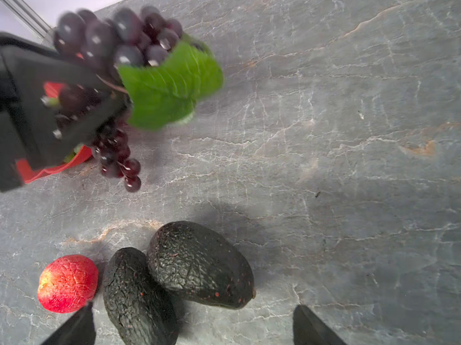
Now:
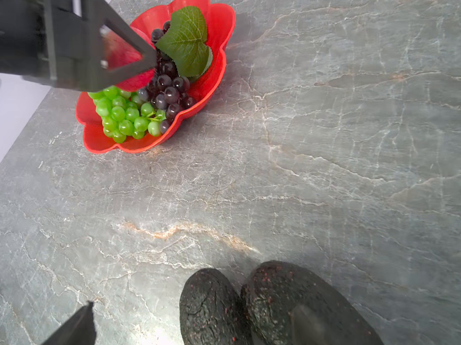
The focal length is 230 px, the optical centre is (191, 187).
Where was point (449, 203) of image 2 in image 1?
[290, 145]
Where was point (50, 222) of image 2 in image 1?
[0, 262]
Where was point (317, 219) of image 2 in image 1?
[209, 186]
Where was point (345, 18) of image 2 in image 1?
[213, 28]
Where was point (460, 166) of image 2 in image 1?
[294, 117]
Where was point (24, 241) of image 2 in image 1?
out of view
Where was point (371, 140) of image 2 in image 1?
[238, 114]
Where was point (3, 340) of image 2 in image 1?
out of view
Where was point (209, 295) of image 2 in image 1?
[119, 266]
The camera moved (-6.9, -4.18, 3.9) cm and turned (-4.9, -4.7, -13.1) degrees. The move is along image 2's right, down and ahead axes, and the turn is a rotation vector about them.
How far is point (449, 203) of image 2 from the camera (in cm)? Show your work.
Same point in image 1: (290, 145)
Lens distortion: small
With the camera's turn undone = (290, 145) rotated by (4.9, 4.7, 13.1) degrees = (325, 150)
Shift in x = 325 - 449 = -124 px
Pixels from centre = 325 - 191 = 134 px
Depth = (focal length * move right - pixels from centre * move ahead) / shift = (230 * (-6.9) - 134 * 3.9) / (-124) = (-1587 - 522.6) / (-124) = -2109.6 / (-124) = 17.0 cm
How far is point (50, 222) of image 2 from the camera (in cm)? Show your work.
Same point in image 1: (0, 262)
Lens distortion: small, but non-square pixels can throw off triangulation
Depth by eye ≈ 36.7 cm
